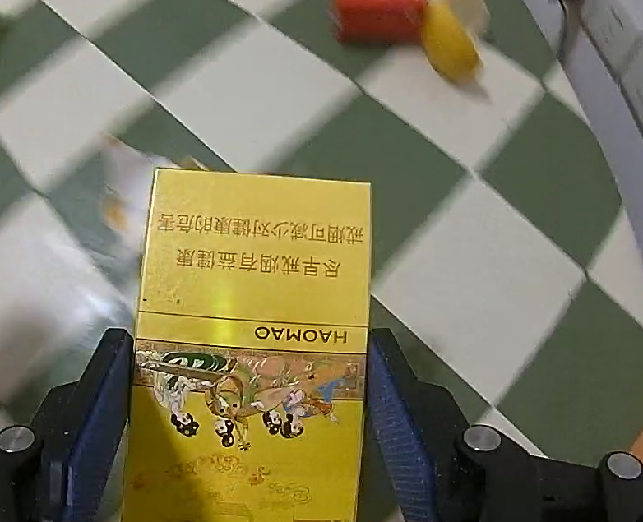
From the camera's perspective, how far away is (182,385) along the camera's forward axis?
0.106 metres

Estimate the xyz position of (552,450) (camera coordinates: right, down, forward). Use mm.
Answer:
(103, 83, 195)

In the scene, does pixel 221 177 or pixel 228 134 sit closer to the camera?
pixel 221 177

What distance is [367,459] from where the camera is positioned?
0.637ft

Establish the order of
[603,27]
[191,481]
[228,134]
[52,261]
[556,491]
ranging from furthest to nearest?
[603,27], [228,134], [52,261], [191,481], [556,491]

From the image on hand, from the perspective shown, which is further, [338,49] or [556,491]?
[338,49]

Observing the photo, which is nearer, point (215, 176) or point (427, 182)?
point (215, 176)

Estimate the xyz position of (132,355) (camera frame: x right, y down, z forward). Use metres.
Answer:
(-0.041, 0.022, 0.107)

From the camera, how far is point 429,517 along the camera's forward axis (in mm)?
71

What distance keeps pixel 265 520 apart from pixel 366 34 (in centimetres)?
24.0

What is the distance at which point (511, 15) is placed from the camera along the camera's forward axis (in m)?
0.277

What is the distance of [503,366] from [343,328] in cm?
12.3

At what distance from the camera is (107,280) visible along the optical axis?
8.44 inches

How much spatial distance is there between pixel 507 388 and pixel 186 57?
0.234 m

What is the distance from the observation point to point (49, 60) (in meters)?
0.258

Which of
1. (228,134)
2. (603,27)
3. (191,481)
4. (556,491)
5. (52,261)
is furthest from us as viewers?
(603,27)

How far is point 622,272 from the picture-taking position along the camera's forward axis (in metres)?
0.223

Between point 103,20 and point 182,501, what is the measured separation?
11.21 inches

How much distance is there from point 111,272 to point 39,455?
158mm

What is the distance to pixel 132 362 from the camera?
0.349 feet

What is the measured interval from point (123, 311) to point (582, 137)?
250mm

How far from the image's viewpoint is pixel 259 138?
24.1cm

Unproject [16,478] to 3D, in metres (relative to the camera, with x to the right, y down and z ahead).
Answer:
(-0.045, 0.035, 0.063)
